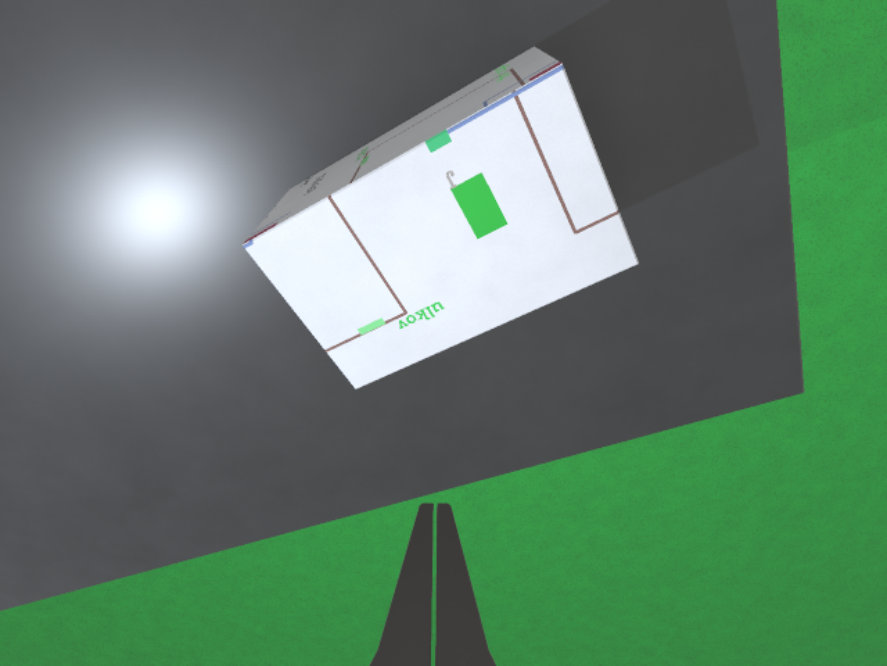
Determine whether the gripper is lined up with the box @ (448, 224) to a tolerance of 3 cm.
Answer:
yep
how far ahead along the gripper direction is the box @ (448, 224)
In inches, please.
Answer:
5.2 in more.
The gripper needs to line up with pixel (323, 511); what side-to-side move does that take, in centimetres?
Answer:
Just about 9.6 cm to the left.
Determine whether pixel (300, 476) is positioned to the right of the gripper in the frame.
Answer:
nope
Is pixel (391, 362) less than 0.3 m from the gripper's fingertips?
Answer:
yep
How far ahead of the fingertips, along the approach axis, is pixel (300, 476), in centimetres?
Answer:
About 21.3 cm along the axis.
